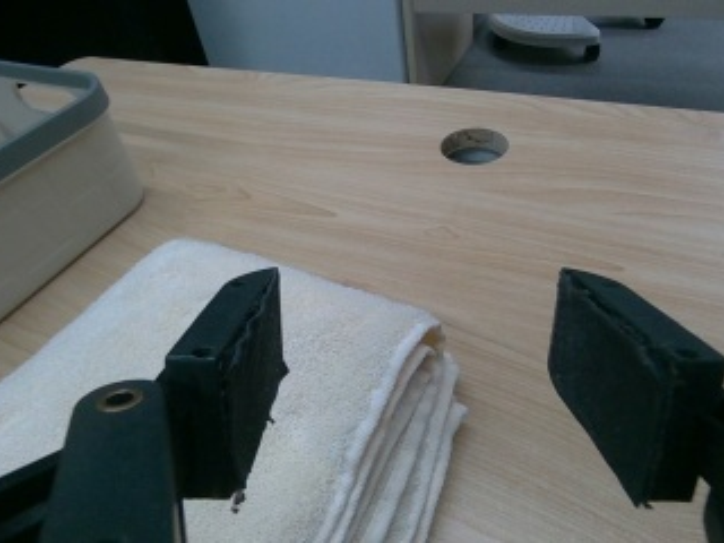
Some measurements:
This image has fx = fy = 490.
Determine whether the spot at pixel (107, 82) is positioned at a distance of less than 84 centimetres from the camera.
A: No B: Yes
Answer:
B
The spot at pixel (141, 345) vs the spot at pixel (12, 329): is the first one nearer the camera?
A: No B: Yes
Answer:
B
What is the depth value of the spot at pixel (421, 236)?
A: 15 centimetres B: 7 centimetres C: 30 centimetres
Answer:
C
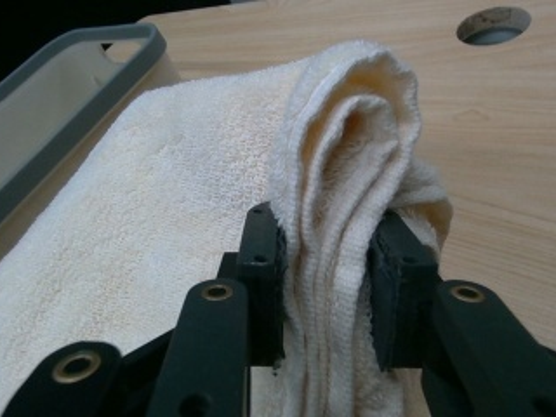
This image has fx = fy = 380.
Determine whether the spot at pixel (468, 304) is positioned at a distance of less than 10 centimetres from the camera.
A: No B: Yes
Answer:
B
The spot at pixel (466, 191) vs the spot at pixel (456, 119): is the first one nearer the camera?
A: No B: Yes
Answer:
B
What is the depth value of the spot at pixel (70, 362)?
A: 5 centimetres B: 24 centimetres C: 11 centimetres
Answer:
A
